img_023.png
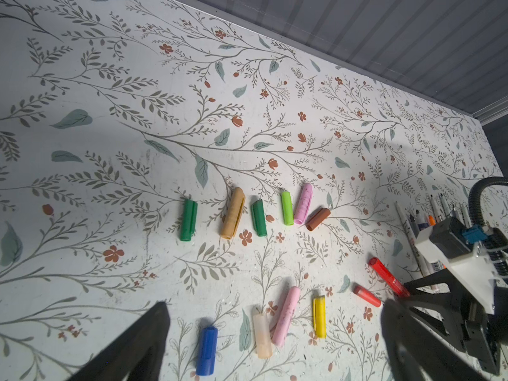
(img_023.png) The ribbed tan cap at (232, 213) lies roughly 0.160 m from the fingertips.
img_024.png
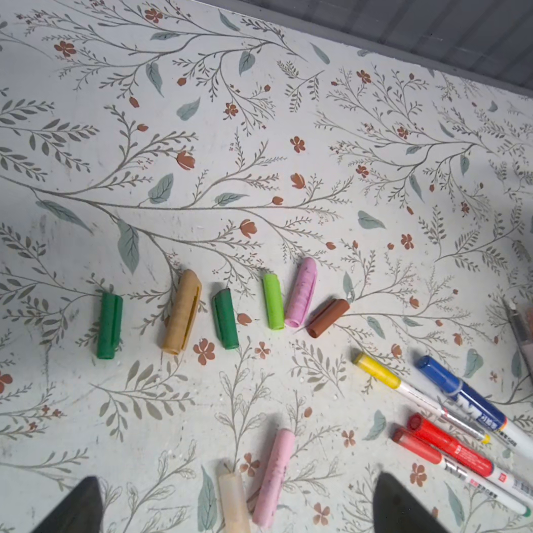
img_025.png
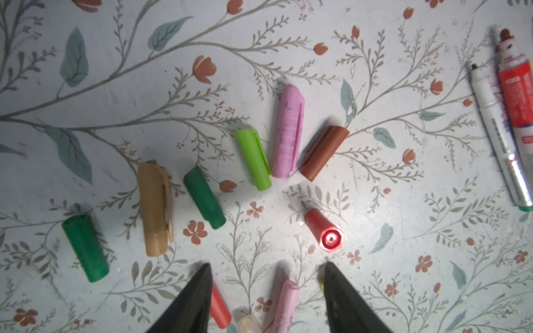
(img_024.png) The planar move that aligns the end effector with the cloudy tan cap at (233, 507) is 0.001 m right and 0.120 m down.
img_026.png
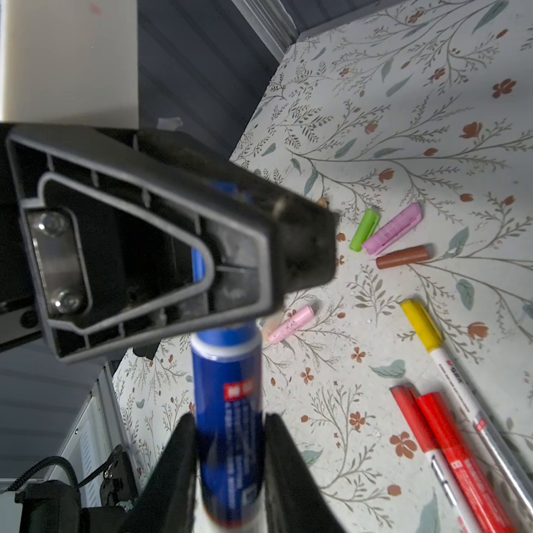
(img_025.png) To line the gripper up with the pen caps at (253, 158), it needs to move 0.007 m left.
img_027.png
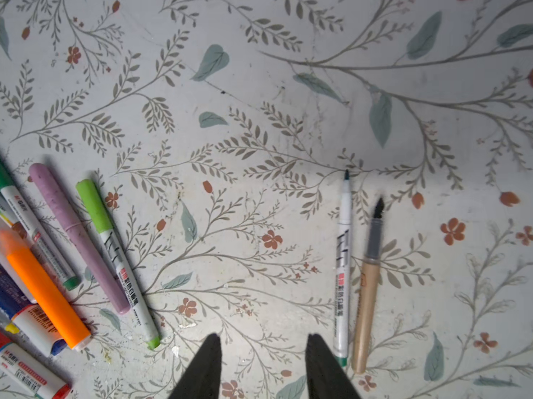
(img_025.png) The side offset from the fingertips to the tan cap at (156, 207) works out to 0.070 m left.
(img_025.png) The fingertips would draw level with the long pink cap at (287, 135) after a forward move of 0.057 m.
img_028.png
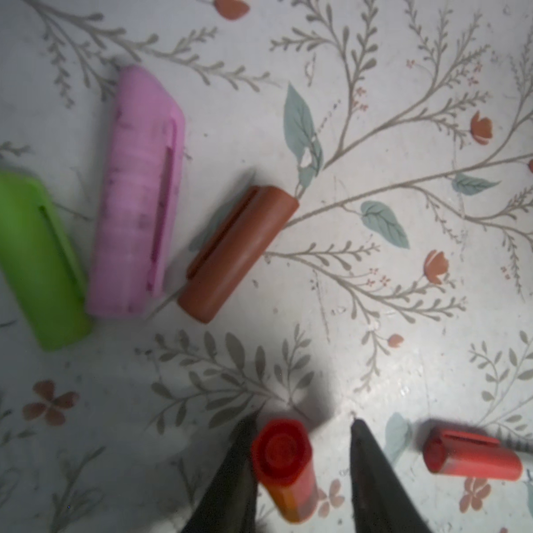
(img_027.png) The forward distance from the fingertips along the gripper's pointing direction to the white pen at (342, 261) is 0.076 m.
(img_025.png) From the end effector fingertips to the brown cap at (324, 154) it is 0.081 m.
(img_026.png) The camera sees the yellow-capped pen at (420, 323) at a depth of 0.230 m.
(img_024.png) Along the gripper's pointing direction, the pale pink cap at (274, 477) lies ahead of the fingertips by 0.090 m.
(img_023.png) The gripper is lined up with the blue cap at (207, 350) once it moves 0.059 m left and 0.121 m down.
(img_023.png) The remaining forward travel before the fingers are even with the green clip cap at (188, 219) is 0.127 m.
